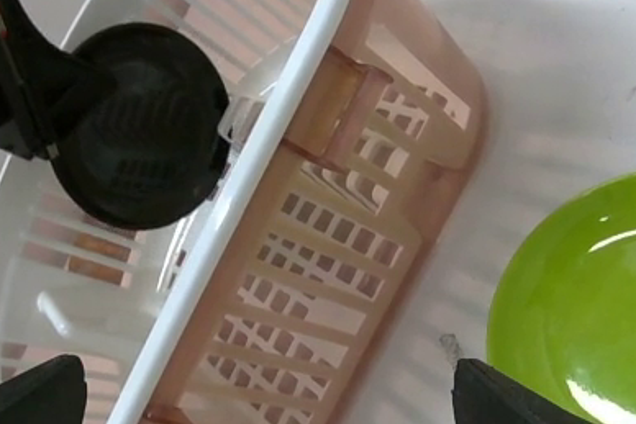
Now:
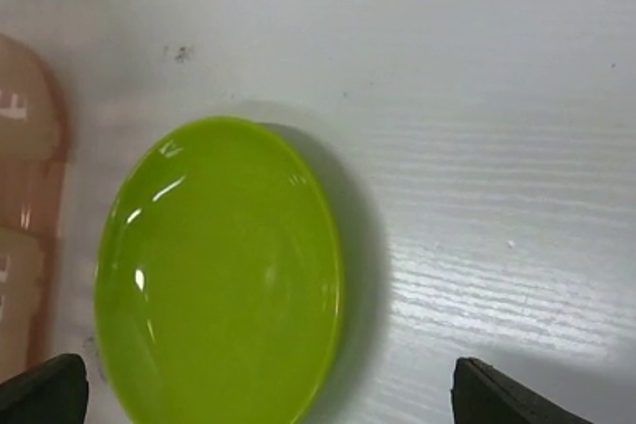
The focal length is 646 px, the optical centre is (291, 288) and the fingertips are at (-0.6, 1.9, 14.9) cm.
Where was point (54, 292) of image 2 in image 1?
[412, 290]
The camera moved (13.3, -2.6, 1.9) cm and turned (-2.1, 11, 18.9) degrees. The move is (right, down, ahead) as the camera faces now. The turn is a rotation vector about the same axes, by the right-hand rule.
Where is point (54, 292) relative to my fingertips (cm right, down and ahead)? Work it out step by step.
Match in image 1: (412, 290)
Lens distortion: small
With the camera's turn undone = (412, 290) rotated by (2.1, -11, -18.9) degrees = (279, 248)
Parallax in x = 279 - 54 = 225 px
Pixels from centre = 279 - 291 = -12 px
Depth = (focal length * move right - pixels from centre * move ahead) / parallax = (646 * 13.3 - (-12) * 1.9) / 225 = (8591.8 - (-22.8)) / 225 = 8614.6 / 225 = 38.3 cm
Right of the camera = (x - centre x) * depth / focal length = (54 - 291) * 38.3 / 646 = -14.1 cm
Down from the camera = (y - centre y) * depth / focal length = (292 - 288) * 38.3 / 646 = 0.2 cm
Offset = (right, down, depth) - fingertips = (-14.1, 0.2, 38.3) - (-0.6, 1.9, 14.9) = (-13.5, -1.7, 23.4) cm
Between the fingers? no
